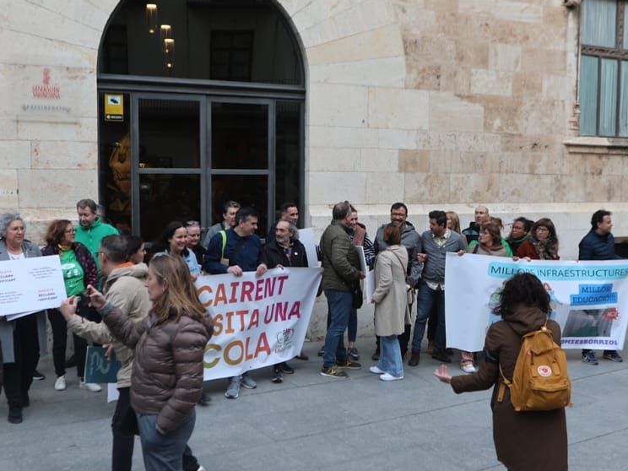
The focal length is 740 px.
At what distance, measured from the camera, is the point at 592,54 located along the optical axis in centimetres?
1243

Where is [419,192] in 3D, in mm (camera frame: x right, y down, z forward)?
(1549, -634, 10770)

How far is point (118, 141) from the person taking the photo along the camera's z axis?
9.35m

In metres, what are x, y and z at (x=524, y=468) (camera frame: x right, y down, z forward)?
(1.15, 1.27, 4.03)

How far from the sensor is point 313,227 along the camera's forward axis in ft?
33.0

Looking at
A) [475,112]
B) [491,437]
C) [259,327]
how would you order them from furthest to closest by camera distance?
[475,112], [259,327], [491,437]

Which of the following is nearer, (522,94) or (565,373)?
(565,373)

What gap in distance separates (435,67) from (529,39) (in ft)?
6.15

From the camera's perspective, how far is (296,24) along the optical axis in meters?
9.85

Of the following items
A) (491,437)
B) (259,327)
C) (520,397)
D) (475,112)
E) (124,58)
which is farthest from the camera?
(475,112)

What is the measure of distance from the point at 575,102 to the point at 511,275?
185 inches

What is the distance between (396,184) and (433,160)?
0.72 m

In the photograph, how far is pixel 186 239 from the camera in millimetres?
7436

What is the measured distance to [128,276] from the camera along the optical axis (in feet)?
16.6

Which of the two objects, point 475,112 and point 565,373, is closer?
point 565,373

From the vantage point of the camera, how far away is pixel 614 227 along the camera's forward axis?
486 inches

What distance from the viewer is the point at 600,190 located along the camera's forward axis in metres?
12.4

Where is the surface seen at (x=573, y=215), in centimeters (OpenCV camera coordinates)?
(423, -32, 1194)

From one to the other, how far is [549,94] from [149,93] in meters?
6.25

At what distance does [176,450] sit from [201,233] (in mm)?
4832

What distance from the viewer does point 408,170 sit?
10664mm

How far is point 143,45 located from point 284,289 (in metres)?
3.74

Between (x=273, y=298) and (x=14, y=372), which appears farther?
(x=273, y=298)
